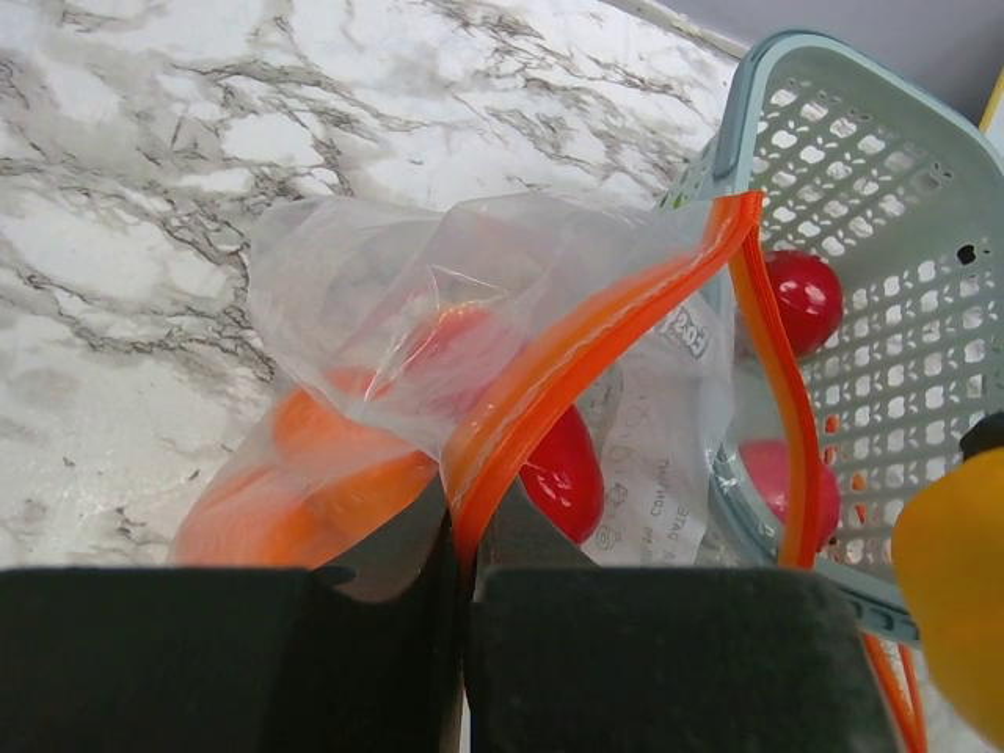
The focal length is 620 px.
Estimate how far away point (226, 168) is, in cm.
36.3
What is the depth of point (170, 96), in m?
0.364
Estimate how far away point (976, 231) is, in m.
0.356
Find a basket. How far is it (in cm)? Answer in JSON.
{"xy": [876, 179], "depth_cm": 37.9}
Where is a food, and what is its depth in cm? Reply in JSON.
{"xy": [807, 289], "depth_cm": 40.4}
